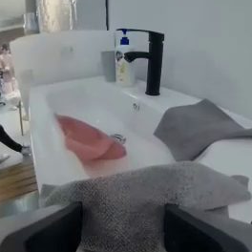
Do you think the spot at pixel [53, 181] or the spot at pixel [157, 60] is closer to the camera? The spot at pixel [53, 181] is closer to the camera.
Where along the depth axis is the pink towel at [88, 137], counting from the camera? Looks like 29.6 cm.
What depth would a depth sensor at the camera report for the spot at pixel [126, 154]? About 37.6 cm.
